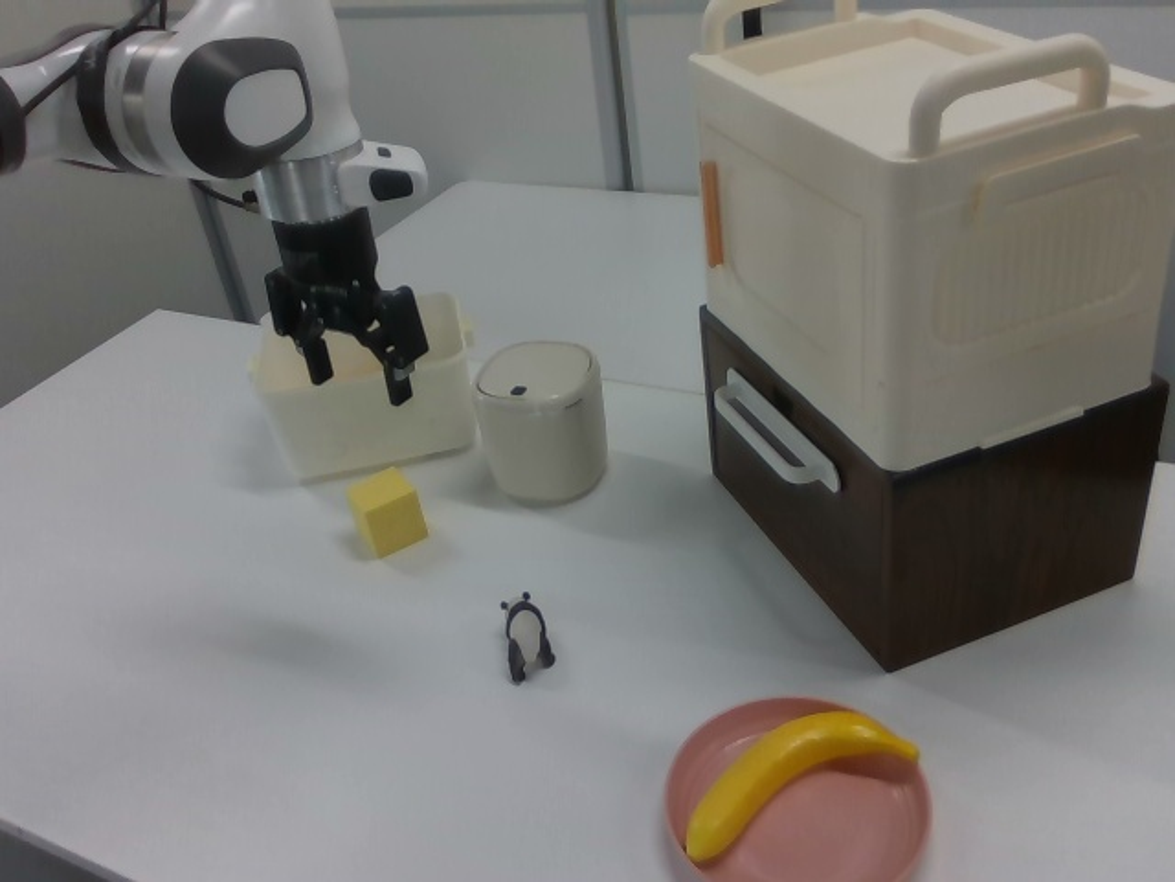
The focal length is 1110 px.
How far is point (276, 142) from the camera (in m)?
0.75
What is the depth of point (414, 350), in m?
0.90
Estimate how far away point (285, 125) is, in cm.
75.5
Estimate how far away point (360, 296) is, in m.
0.89
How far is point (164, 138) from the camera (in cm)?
71.9
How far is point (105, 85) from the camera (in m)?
0.73
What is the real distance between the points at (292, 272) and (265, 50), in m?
0.18
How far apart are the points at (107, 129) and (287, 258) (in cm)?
16.7
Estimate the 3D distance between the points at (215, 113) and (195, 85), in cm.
2.0
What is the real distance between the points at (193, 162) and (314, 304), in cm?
19.5
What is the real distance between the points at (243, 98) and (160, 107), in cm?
5.1
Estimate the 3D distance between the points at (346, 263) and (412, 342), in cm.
8.4
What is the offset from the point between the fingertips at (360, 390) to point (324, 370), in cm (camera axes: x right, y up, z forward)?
-3.6, 1.9, 1.8
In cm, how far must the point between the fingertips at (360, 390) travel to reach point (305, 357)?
5.6
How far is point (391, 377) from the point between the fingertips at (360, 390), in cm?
5.7
